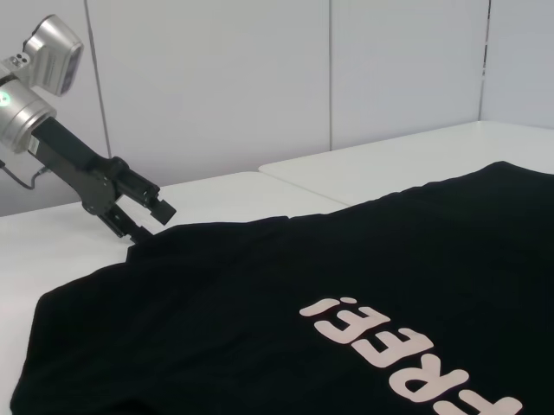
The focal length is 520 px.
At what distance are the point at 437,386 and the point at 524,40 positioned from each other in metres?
0.932

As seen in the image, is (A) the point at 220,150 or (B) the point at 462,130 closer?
(A) the point at 220,150

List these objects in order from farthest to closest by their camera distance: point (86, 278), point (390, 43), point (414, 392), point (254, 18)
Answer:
point (390, 43) → point (254, 18) → point (86, 278) → point (414, 392)

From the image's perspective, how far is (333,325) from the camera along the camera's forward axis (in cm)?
40.6

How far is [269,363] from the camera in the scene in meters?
0.361

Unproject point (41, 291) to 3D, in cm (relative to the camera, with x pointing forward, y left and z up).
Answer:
(48.4, 22.0, -7.6)

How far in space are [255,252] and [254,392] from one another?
0.705 feet

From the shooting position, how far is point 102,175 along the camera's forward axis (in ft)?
1.793

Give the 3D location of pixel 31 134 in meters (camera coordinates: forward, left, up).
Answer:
(0.535, 0.253, 0.075)

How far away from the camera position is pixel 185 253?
537 mm

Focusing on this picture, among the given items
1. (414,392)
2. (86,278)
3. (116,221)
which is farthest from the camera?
(116,221)

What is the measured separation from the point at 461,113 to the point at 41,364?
3.284 ft

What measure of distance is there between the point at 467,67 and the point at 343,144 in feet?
1.103

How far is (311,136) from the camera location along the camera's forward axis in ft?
3.161

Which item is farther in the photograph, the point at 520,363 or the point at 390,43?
the point at 390,43

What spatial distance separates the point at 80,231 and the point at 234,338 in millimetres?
324

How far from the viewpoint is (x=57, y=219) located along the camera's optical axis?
0.678m

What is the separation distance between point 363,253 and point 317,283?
0.257 ft

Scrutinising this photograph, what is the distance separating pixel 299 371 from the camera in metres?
0.351

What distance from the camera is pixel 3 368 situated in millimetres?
373

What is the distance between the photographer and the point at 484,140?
39.79 inches

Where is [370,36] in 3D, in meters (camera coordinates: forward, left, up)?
(0.961, -0.161, 0.314)
